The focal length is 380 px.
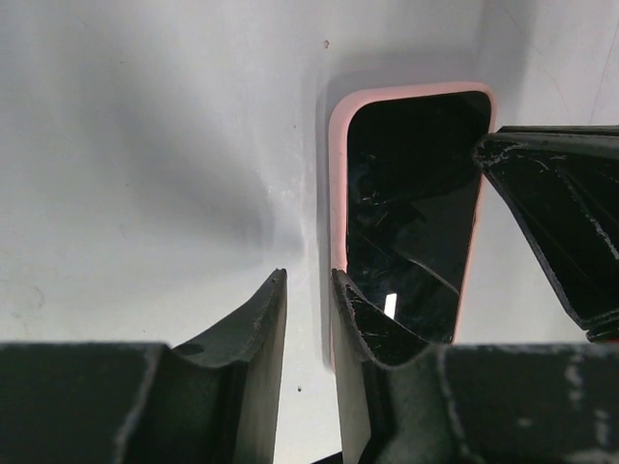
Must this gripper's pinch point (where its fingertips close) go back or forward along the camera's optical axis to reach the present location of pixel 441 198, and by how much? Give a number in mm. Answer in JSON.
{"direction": "forward", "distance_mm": 19}

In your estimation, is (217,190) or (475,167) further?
(475,167)

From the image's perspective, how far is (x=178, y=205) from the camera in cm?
13.4

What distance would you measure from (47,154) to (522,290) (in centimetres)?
26.0

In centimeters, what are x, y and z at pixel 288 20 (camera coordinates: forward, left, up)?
(12.4, 0.8, 6.9)

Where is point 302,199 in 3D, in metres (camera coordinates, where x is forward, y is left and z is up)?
(0.153, 0.004, 0.012)

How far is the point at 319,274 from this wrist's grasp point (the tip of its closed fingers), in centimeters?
2.3

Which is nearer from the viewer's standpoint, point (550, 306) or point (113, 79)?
point (113, 79)

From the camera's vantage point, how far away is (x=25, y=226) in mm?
118

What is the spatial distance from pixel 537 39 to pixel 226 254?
0.16m

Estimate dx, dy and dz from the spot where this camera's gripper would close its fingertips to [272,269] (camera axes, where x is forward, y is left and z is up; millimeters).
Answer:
(11, 15, 1)

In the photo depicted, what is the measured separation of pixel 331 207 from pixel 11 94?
110mm

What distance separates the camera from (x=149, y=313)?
0.15 m

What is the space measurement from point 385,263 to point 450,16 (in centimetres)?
10.3

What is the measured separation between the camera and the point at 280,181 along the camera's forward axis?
14.6cm

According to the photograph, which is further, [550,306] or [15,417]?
[550,306]

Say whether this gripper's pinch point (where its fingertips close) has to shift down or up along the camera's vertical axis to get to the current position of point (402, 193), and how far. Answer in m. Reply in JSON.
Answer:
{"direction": "up", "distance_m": 0.033}

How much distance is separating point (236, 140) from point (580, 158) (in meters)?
0.12

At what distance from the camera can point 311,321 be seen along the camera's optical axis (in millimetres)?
181

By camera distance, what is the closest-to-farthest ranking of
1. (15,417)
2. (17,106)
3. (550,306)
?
(15,417), (17,106), (550,306)

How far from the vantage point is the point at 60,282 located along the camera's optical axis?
129 millimetres

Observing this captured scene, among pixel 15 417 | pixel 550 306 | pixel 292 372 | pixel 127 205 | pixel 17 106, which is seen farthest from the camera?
pixel 550 306

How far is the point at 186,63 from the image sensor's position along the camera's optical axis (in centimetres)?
11.7

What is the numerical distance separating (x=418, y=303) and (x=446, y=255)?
28 millimetres

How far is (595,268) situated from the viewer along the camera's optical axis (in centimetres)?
12.8

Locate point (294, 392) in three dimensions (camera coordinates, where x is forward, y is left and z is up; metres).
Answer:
(0.198, 0.009, -0.088)

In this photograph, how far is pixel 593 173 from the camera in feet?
0.39
